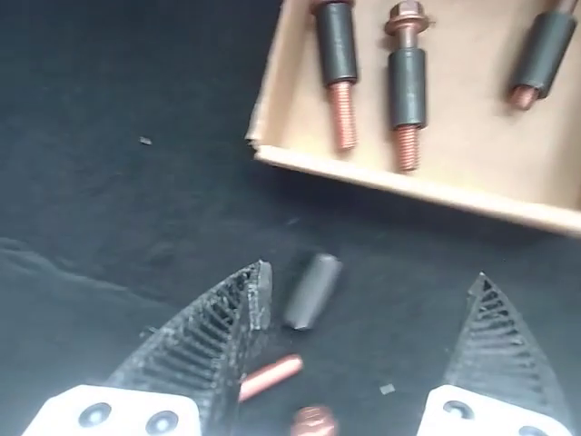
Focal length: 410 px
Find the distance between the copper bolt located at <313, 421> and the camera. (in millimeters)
205 millimeters
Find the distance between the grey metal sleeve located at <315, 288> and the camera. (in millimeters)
203 millimeters
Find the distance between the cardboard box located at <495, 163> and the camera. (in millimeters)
207 millimeters
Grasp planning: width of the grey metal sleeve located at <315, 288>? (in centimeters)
1.6 centimeters
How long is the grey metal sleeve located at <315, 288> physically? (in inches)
1.6 inches
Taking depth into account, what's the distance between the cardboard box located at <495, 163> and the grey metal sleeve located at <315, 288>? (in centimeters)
10.9 centimeters
